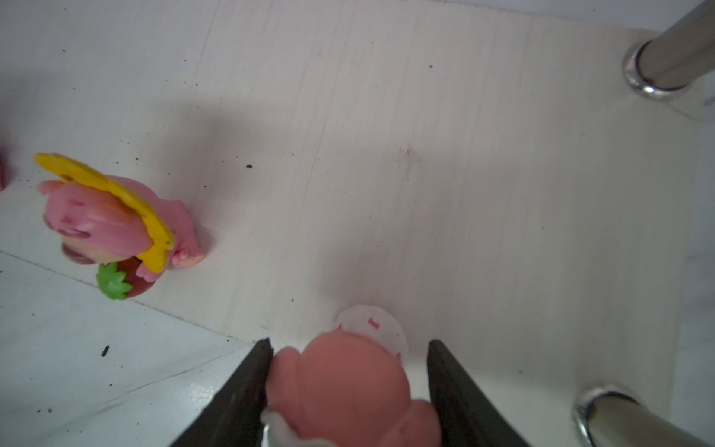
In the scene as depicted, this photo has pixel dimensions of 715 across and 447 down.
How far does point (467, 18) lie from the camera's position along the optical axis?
0.453 feet

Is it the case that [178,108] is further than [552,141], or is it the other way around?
[178,108]

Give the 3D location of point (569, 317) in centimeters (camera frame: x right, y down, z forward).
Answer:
(10.0, 4.5, 11.3)

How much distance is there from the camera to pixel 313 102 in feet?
0.466

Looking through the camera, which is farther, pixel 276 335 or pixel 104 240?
pixel 276 335

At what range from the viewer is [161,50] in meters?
0.159

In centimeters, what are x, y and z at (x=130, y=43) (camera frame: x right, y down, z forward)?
(-14.2, -10.2, 16.2)

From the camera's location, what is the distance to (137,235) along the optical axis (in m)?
0.099

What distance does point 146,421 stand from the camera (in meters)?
0.195

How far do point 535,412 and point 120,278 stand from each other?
192mm

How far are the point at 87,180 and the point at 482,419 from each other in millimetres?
140

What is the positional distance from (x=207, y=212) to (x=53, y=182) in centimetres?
5.8

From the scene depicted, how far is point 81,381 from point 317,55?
0.990 feet

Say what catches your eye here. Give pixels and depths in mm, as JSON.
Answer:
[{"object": "chrome leg", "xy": [619, 410], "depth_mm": 100}]

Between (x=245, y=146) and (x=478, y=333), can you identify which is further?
(x=245, y=146)

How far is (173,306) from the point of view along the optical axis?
13.6cm

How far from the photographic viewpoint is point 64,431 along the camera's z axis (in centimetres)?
20.1

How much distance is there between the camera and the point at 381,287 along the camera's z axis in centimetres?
12.4
